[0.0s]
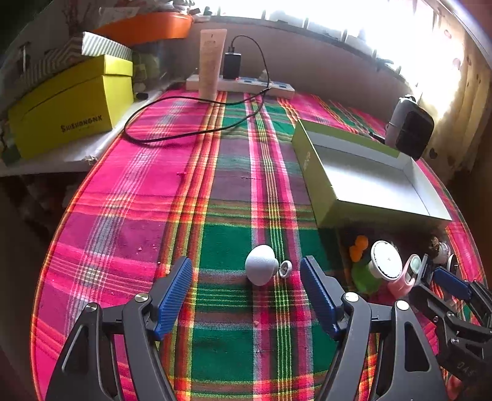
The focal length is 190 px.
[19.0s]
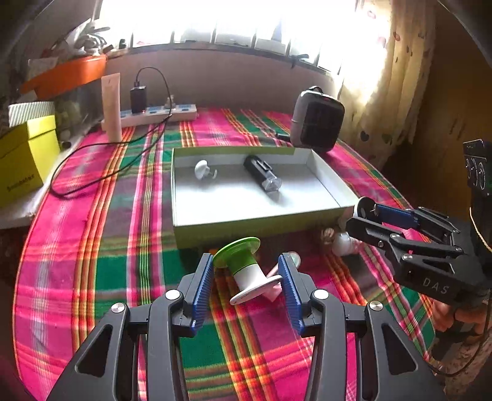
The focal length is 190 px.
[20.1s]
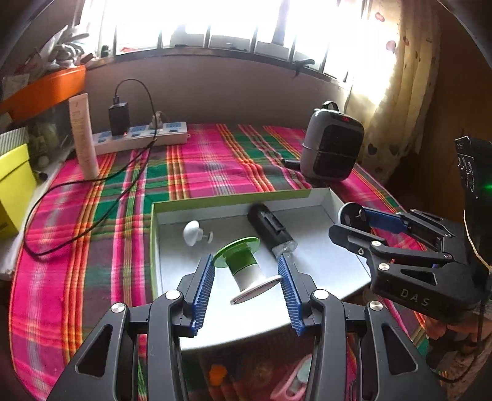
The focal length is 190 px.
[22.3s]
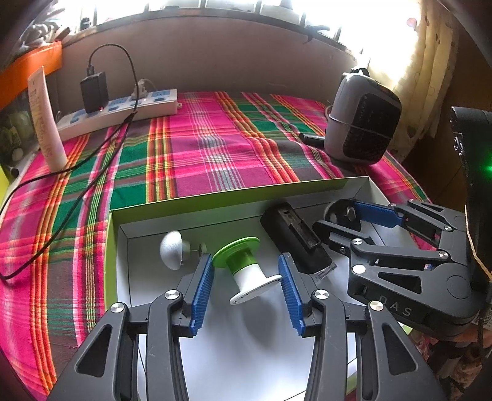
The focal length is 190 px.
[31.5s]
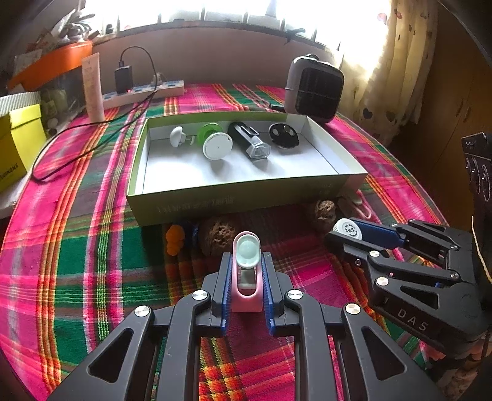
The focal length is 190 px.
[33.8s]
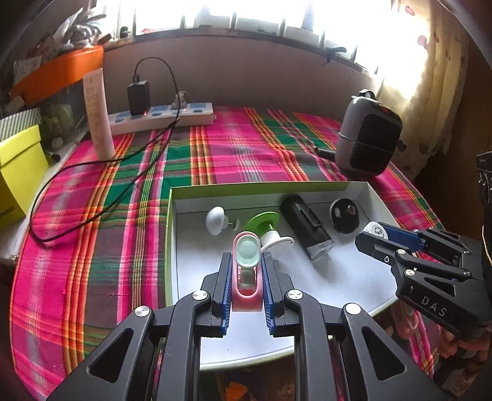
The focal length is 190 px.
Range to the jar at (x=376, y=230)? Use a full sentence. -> The range from the camera to the jar at (x=376, y=230) is 14.4 cm.
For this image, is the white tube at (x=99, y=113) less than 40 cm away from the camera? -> Yes
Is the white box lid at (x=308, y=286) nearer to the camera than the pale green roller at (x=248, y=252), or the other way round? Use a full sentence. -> The pale green roller at (x=248, y=252) and the white box lid at (x=308, y=286) differ in depth, and the closer of them is the pale green roller.
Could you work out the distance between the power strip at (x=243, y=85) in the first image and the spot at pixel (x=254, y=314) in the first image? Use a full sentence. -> From the power strip at (x=243, y=85) in the first image to the spot at pixel (x=254, y=314) in the first image it is 43.2 cm.
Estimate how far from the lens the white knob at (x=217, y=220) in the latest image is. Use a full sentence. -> The photo places the white knob at (x=217, y=220) in the latest image at a depth of 16.1 cm.
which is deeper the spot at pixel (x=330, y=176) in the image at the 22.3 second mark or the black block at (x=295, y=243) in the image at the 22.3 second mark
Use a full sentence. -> Between the spot at pixel (x=330, y=176) in the image at the 22.3 second mark and the black block at (x=295, y=243) in the image at the 22.3 second mark, the one lying at greater depth is the spot at pixel (x=330, y=176) in the image at the 22.3 second mark.
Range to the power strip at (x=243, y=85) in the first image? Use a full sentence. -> The distance from the camera to the power strip at (x=243, y=85) in the first image is 36.4 cm.
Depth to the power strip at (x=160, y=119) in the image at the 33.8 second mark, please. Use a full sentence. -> In camera coordinates, the power strip at (x=160, y=119) in the image at the 33.8 second mark has a depth of 30.2 cm.
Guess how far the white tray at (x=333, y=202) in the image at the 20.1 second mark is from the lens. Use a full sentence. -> In camera coordinates, the white tray at (x=333, y=202) in the image at the 20.1 second mark has a depth of 25.6 cm.
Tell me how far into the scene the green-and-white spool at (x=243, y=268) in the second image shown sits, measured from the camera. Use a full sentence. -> The green-and-white spool at (x=243, y=268) in the second image shown sits 10.7 cm from the camera.
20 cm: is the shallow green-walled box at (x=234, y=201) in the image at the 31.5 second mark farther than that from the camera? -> No
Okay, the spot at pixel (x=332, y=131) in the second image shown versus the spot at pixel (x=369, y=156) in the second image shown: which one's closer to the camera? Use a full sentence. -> The nearer to the camera, of the spot at pixel (x=332, y=131) in the second image shown and the spot at pixel (x=369, y=156) in the second image shown, is the spot at pixel (x=332, y=131) in the second image shown.
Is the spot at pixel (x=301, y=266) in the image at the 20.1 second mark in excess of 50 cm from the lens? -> No
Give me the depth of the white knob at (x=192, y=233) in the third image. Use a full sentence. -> The white knob at (x=192, y=233) in the third image sits 18.5 cm from the camera.
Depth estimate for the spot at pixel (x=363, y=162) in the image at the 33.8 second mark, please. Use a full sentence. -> The distance between the lens and the spot at pixel (x=363, y=162) in the image at the 33.8 second mark is 26.6 cm.
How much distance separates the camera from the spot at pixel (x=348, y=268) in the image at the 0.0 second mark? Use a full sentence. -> Judging by eye, the spot at pixel (x=348, y=268) in the image at the 0.0 second mark is 13.5 cm from the camera.
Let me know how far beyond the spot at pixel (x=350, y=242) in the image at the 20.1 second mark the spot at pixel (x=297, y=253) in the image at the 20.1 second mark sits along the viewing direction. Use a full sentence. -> Relative to the camera, the spot at pixel (x=297, y=253) in the image at the 20.1 second mark is deeper than the spot at pixel (x=350, y=242) in the image at the 20.1 second mark by 8.1 cm.
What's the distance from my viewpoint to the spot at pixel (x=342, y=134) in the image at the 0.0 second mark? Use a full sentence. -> The range from the camera to the spot at pixel (x=342, y=134) in the image at the 0.0 second mark is 22.9 cm.
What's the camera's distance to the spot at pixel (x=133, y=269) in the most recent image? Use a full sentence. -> The camera depth at the spot at pixel (x=133, y=269) in the most recent image is 14.0 cm.
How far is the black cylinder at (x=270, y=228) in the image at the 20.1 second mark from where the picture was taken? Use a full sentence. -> Measured from the camera, the black cylinder at (x=270, y=228) in the image at the 20.1 second mark is 20.4 cm away.
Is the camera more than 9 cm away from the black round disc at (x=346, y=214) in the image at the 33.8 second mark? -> Yes
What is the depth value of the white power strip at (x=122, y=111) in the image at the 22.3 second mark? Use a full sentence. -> The camera depth at the white power strip at (x=122, y=111) in the image at the 22.3 second mark is 22.3 cm.
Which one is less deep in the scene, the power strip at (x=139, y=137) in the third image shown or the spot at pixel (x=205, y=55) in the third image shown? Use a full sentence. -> Weighing the power strip at (x=139, y=137) in the third image shown against the spot at pixel (x=205, y=55) in the third image shown for camera distance, the nearer is the power strip at (x=139, y=137) in the third image shown.
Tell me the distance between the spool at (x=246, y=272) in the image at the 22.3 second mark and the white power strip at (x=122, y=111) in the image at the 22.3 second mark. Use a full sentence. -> Taking depth into account, the spool at (x=246, y=272) in the image at the 22.3 second mark and the white power strip at (x=122, y=111) in the image at the 22.3 second mark are 29.6 cm apart.
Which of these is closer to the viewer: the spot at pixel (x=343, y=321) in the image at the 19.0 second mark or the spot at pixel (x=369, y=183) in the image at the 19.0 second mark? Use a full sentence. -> Depth-wise, of the spot at pixel (x=343, y=321) in the image at the 19.0 second mark and the spot at pixel (x=369, y=183) in the image at the 19.0 second mark, the nearer is the spot at pixel (x=343, y=321) in the image at the 19.0 second mark.
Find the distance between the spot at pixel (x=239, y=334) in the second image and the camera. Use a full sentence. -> The spot at pixel (x=239, y=334) in the second image is at a depth of 13.3 cm.
